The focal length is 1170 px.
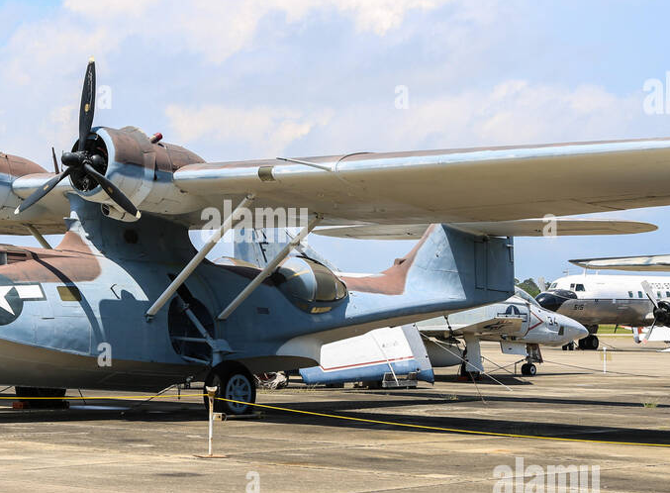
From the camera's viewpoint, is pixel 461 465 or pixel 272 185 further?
pixel 272 185

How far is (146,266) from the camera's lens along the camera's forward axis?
20892mm

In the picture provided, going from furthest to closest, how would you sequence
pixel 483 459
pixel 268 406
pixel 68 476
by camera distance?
pixel 268 406, pixel 483 459, pixel 68 476

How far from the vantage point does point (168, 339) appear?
20471 mm

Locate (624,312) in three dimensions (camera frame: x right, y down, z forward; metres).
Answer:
(16.35, 3.74, 67.53)

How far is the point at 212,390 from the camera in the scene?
1553cm

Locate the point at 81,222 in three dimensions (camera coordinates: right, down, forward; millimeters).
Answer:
(-4530, -436, 20737)

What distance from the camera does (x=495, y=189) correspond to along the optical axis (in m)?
18.0

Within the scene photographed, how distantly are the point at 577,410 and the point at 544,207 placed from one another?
509 cm

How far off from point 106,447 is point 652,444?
720 cm

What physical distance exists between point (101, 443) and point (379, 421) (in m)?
5.85

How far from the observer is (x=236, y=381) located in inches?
819

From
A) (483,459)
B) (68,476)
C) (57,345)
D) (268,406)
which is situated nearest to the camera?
(68,476)

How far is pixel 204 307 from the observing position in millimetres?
21226

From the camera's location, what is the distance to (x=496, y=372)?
40.4 metres

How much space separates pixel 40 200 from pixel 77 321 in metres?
3.12

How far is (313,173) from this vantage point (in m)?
18.3

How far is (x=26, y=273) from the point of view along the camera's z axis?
18680mm

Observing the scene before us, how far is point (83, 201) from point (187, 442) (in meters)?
6.83

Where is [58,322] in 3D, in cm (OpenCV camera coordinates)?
(-445, 122, 1862)

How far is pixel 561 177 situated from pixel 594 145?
137cm

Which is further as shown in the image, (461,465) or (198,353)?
(198,353)

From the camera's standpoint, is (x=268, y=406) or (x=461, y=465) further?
(x=268, y=406)
